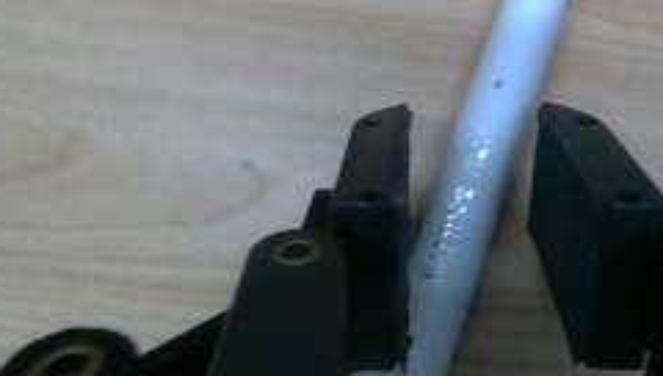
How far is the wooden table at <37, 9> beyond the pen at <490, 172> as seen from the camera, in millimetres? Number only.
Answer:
54
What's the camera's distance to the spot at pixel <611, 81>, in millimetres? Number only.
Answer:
114
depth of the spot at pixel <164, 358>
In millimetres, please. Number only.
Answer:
69
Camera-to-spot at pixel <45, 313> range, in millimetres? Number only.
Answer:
119
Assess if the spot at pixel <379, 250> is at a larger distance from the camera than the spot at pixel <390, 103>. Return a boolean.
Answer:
False
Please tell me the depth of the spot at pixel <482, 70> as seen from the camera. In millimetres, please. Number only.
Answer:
114
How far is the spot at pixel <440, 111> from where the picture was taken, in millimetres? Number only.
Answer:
119
